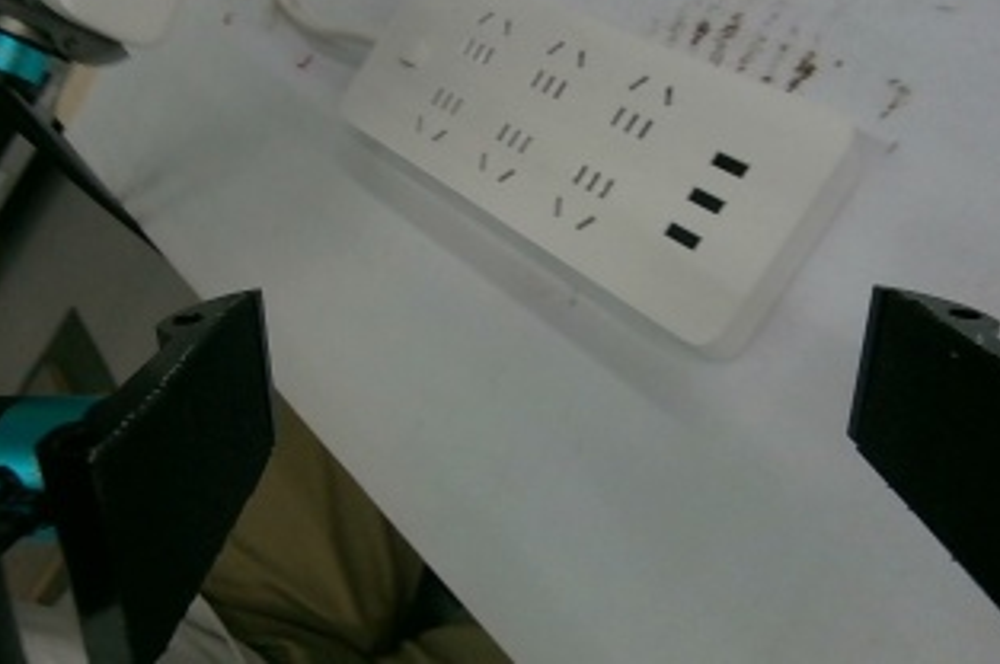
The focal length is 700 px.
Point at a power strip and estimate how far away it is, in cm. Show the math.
Position in the image: (669, 173)
Endpoints: (533, 240), (656, 49)
Size in pixels = sqrt((656 - 533)**2 + (240 - 49)**2) = 227 px
Physical size ~ 8.2 cm
Distance from the camera = focal length * physical size / size in pixels = 700 * 8.2 / 227 = 25.3 cm
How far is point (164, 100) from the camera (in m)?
0.473
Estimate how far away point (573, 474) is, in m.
0.257
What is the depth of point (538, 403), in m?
0.271
